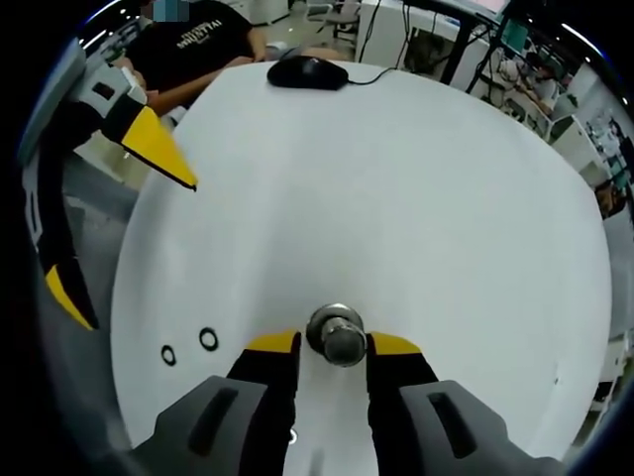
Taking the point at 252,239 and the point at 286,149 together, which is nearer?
the point at 252,239

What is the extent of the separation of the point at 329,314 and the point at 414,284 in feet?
0.23

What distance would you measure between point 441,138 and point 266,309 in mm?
250

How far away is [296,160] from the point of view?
18.0 cm

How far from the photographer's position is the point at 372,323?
0.14m

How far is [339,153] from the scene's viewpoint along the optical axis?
18.3 centimetres

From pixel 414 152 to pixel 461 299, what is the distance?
0.482 feet

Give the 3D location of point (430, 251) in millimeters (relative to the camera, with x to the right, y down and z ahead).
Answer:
(85, 7, 155)

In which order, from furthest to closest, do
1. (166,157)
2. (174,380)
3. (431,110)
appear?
1. (431,110)
2. (174,380)
3. (166,157)

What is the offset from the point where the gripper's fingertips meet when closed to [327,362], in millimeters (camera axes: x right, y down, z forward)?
(-2, 21, 5)

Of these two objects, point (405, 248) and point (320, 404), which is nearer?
point (320, 404)

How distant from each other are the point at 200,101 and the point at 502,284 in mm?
446

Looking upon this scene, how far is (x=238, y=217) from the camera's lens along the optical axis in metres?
0.16

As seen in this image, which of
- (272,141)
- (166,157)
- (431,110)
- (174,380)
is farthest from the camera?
(431,110)

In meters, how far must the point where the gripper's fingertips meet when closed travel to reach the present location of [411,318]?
0.06

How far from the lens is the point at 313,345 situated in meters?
0.12

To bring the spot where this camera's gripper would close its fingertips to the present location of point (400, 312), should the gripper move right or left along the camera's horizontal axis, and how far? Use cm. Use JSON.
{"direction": "right", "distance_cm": 5.1}

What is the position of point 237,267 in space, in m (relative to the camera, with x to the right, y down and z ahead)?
(-0.067, 0.018, 0.151)

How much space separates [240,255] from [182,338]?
89 millimetres

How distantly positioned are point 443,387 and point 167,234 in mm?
224

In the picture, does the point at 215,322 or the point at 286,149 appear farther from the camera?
the point at 286,149

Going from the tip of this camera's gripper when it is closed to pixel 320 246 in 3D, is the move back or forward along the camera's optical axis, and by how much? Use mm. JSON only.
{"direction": "forward", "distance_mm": 30}

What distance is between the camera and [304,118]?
19.9cm

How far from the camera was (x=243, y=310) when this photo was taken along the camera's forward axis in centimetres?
14.1

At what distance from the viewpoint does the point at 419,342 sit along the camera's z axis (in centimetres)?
13.4

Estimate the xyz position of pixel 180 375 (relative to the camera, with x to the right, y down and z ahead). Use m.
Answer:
(-0.122, 0.112, 0.121)

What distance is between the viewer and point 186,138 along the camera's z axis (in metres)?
0.20
